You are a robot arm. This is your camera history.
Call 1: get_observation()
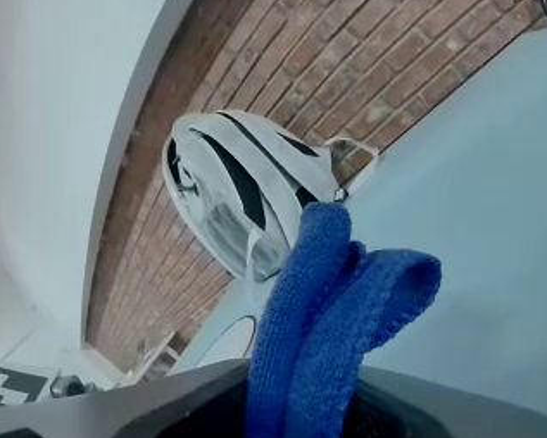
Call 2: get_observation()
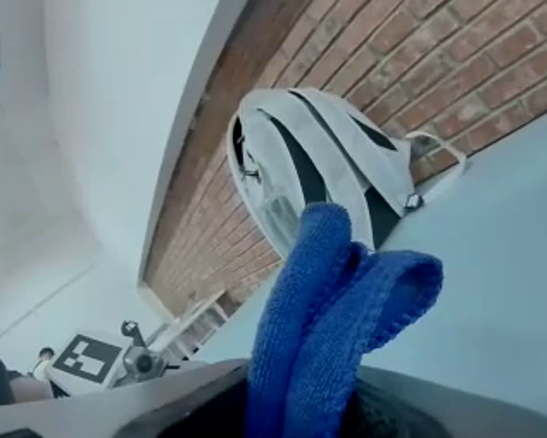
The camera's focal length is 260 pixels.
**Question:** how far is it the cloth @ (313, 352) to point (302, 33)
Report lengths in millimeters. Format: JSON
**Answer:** {"estimate_mm": 747}

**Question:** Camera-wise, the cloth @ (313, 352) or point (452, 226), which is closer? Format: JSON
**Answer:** {"estimate": "cloth @ (313, 352)"}

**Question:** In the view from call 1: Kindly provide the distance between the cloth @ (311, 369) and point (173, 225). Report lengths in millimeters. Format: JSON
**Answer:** {"estimate_mm": 1119}

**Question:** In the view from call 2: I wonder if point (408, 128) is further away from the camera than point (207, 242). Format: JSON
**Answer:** {"estimate": false}

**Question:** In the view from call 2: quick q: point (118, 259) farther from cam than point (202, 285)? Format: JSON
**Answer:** {"estimate": true}

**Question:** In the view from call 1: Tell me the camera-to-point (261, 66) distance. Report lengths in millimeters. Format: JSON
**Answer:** {"estimate_mm": 667}

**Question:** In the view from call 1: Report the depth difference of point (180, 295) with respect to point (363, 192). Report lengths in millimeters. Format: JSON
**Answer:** {"estimate_mm": 836}

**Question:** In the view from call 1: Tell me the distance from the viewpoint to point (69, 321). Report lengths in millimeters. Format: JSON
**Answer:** {"estimate_mm": 2337}

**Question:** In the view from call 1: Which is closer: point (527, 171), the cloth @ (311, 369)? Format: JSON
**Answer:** {"estimate": "cloth @ (311, 369)"}

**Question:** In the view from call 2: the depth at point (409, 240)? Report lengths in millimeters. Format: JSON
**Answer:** {"estimate_mm": 403}

